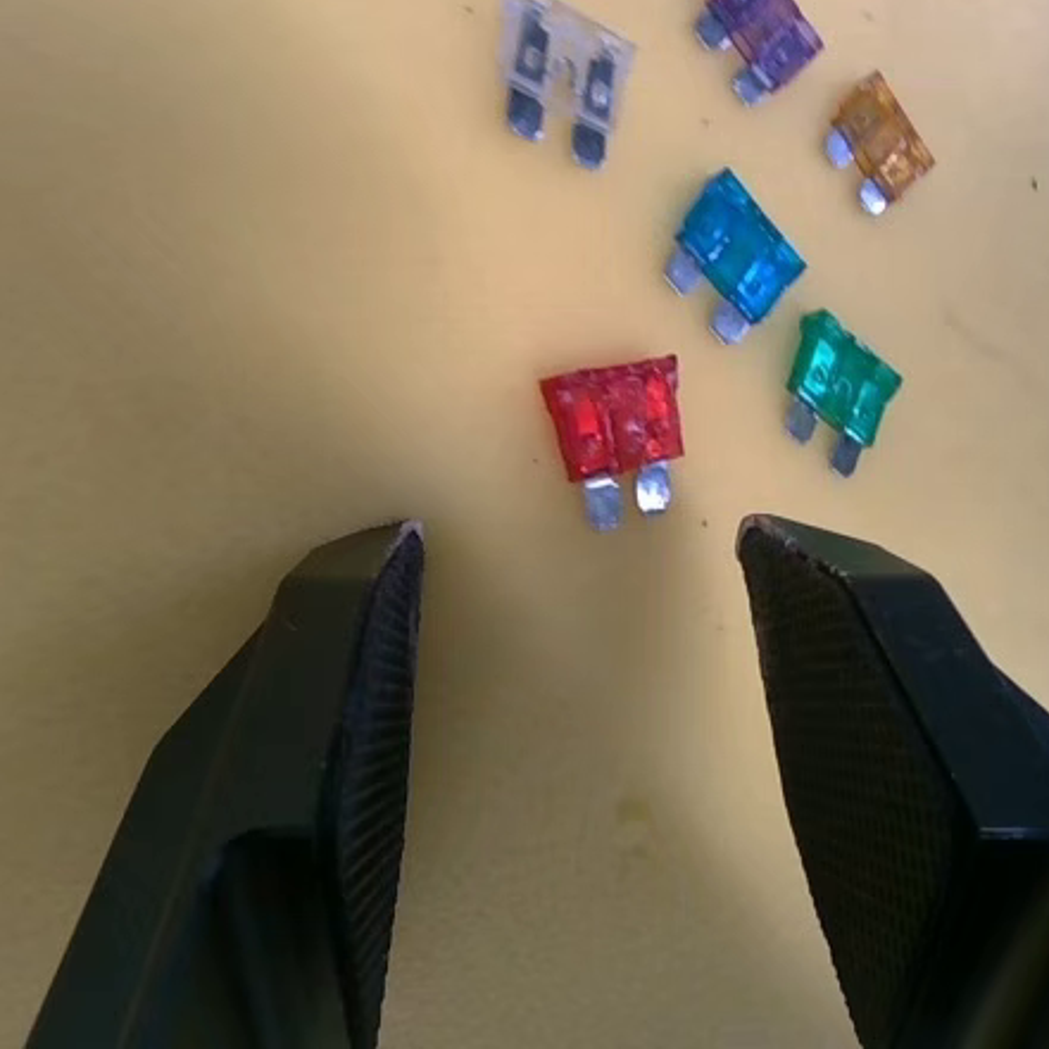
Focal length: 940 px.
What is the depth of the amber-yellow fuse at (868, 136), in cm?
15.4
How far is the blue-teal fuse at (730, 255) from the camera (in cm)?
13.4
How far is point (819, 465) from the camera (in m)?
0.134
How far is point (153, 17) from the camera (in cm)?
9.3
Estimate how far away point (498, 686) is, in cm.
10.2
